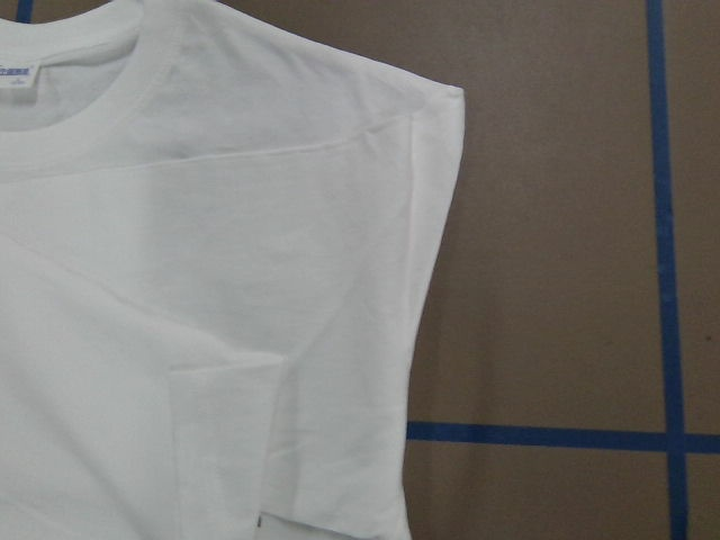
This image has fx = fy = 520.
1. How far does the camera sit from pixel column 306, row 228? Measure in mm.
~303 mm
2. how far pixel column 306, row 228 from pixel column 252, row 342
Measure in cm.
~7.2 cm
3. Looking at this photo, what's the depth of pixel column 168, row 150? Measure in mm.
~317 mm
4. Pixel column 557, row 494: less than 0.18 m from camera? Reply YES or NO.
NO
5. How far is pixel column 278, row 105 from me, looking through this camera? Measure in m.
~0.318 m
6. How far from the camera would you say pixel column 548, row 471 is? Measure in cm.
~27.9 cm
